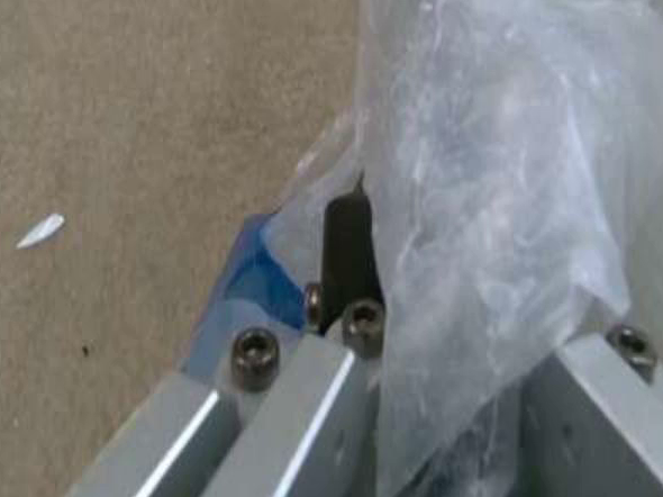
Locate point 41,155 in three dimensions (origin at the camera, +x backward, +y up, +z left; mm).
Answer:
(-370, 47, 195)

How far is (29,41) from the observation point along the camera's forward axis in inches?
15.43

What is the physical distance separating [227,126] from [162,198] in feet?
0.20

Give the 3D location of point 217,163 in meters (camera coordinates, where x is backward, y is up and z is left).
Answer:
(-0.390, 0.046, 0.081)

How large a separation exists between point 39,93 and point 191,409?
1.207ft

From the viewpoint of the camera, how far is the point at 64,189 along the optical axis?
36.7 cm

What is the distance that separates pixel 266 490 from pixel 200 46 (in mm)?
379

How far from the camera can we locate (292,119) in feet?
1.34

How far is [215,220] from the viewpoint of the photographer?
1.251 ft

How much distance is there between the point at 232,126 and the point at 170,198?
0.06 metres

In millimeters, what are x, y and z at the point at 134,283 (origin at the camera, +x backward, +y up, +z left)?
(-362, -17, 128)

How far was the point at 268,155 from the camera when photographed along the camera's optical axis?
1.306 feet

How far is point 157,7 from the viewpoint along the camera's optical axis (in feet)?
1.35

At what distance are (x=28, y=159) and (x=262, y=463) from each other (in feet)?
1.19

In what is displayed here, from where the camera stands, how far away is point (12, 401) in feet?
1.11

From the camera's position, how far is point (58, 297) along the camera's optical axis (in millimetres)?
352

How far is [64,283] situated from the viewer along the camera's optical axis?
0.35 metres

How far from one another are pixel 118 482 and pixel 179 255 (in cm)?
31.3
